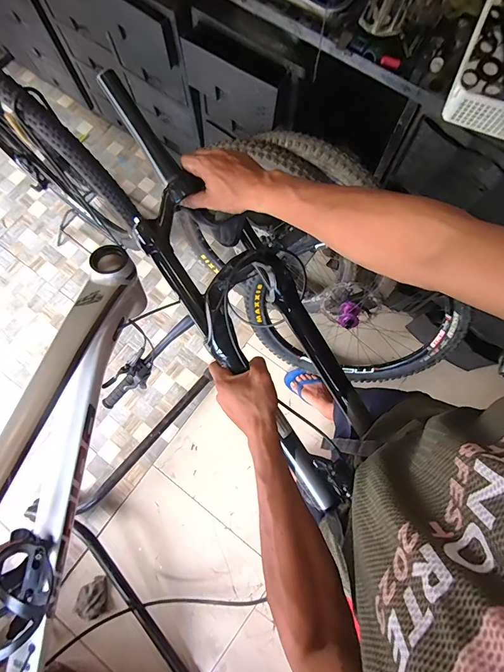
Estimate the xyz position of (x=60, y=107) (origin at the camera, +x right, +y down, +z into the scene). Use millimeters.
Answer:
(-955, -1142, 1766)

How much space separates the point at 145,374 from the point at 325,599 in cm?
67.7

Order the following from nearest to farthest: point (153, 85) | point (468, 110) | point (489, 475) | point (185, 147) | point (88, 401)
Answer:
point (489, 475)
point (88, 401)
point (468, 110)
point (153, 85)
point (185, 147)

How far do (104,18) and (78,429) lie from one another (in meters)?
1.295

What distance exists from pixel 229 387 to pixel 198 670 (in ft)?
4.224

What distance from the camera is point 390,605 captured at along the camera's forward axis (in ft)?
0.848

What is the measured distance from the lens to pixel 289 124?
1026 millimetres

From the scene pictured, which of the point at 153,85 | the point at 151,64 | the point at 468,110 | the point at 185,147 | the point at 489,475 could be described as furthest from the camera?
the point at 185,147

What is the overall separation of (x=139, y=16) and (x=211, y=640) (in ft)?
6.440

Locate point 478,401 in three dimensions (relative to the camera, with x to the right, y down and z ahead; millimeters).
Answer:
(954, 276, 1492)

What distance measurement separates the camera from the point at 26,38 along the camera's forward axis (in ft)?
5.247

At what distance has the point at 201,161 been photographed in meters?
0.482

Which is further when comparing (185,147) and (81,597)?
(185,147)

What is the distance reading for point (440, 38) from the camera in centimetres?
74.0

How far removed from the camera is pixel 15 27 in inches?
62.09

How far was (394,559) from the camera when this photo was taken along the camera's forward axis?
283 mm

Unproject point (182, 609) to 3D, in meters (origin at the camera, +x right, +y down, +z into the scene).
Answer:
(-0.245, 0.965, 1.251)

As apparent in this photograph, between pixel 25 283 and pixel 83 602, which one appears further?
pixel 25 283

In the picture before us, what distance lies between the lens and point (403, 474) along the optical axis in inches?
14.50

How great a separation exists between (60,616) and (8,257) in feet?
4.678

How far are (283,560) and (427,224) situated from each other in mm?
380

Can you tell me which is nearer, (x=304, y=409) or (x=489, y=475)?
(x=489, y=475)

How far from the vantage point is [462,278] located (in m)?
0.307
